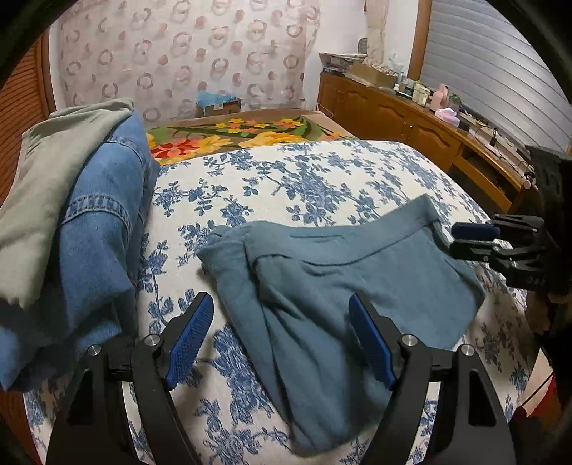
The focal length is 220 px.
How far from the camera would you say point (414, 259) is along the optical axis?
159 mm

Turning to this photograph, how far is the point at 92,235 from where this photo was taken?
76mm

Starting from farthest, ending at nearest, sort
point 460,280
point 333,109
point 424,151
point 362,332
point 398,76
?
point 333,109
point 398,76
point 424,151
point 460,280
point 362,332

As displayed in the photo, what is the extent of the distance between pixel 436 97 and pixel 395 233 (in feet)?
5.263

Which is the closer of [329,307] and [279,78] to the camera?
[329,307]

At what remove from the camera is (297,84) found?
64.54 inches

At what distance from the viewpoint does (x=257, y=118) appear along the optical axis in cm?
109.4

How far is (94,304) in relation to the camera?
73 millimetres

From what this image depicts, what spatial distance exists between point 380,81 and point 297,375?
6.077 feet

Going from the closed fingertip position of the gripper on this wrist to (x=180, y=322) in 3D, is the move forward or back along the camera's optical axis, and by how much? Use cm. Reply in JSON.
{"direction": "back", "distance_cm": 5.1}

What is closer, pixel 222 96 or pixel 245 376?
pixel 245 376

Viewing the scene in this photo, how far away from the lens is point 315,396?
0.093m

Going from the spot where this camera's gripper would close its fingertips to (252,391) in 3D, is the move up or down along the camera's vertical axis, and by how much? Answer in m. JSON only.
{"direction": "down", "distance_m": 0.055}

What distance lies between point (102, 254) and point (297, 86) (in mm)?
2130

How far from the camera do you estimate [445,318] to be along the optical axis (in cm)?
12.7

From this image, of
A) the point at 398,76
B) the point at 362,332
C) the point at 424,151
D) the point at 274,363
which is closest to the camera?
the point at 362,332

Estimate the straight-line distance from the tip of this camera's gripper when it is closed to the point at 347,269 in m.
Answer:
0.051

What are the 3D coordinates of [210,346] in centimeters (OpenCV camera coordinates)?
(-4.5, 6.7, 12.6)

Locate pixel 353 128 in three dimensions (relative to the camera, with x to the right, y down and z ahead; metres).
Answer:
(0.601, -0.936, 1.590)

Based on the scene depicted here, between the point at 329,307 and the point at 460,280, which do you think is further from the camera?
the point at 460,280

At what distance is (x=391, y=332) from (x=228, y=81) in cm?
197.7

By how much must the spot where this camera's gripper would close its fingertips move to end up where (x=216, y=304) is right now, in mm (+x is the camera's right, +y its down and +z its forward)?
(-44, 9, 16)

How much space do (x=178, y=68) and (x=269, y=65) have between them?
0.748 m

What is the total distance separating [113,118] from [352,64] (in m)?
1.959

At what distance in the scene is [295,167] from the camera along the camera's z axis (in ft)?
0.868

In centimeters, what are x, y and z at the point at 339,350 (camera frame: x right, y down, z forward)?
(3.2, 5.8, 10.6)

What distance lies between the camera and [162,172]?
24.7cm
